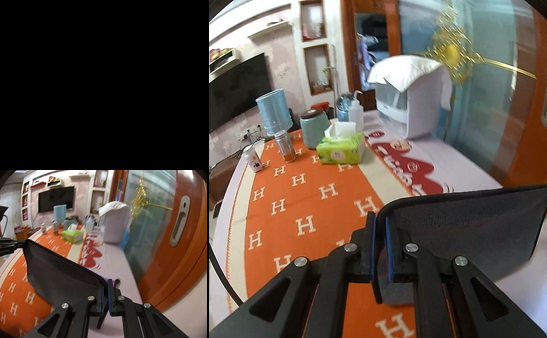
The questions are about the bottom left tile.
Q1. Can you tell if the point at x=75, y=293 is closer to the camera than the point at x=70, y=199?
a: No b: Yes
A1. b

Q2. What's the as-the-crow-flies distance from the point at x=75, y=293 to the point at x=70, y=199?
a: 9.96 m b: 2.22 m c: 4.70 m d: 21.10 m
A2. b

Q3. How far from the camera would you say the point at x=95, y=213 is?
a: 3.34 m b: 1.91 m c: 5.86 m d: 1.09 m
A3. b

